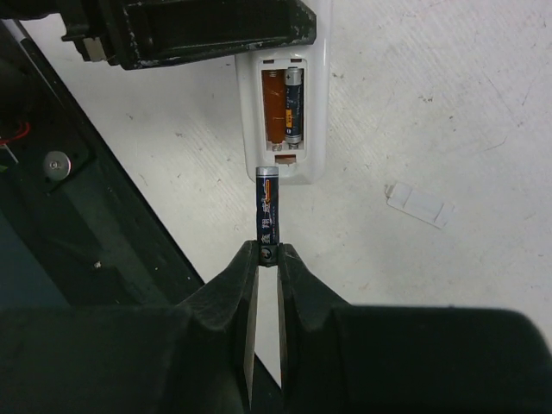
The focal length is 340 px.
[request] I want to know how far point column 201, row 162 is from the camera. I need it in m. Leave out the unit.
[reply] 0.323
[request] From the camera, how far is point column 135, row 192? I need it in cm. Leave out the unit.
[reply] 33.6
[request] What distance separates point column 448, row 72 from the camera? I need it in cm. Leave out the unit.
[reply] 28.8
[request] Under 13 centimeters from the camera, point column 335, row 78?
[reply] no
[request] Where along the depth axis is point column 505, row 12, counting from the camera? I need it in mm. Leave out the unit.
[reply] 278
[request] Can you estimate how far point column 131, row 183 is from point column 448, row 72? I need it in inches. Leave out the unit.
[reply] 12.2
